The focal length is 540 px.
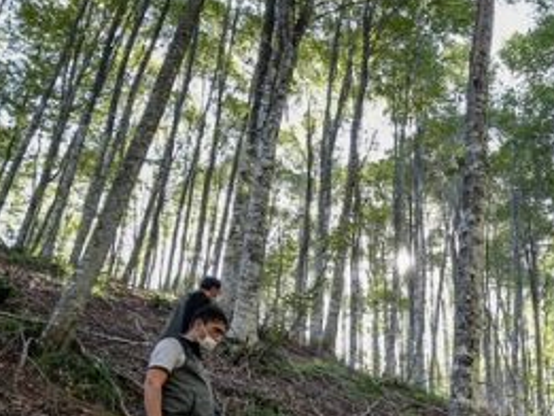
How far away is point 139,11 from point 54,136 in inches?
168

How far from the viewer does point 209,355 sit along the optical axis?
8.19 meters

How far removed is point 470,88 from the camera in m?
4.16

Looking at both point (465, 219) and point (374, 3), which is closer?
point (465, 219)

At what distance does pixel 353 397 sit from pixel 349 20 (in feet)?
39.5

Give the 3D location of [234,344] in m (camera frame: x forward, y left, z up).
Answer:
(8.53, 0.56, -2.19)

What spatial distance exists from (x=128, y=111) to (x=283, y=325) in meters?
7.98

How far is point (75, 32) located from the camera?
60.3ft

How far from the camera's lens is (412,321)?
1783 centimetres

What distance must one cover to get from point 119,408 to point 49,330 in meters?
1.22

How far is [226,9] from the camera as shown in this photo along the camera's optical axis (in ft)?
66.4

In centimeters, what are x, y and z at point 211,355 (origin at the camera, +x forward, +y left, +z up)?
(824, 88, -226)

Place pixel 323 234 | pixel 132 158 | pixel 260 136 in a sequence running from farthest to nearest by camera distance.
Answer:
pixel 323 234 → pixel 260 136 → pixel 132 158

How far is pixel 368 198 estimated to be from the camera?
22466 mm

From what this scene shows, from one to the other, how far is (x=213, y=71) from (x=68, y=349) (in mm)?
16688

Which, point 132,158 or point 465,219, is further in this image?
point 132,158

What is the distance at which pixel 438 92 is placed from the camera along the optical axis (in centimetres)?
1842

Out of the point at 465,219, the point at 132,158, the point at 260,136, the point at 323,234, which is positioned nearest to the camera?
the point at 465,219

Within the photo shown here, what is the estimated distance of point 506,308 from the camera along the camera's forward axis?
24.5 metres

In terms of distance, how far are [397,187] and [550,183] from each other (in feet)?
19.3

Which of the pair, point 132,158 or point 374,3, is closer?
point 132,158

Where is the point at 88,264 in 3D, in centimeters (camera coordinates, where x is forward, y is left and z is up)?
(641, 188, -69)

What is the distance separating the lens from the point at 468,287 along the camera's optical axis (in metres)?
3.45
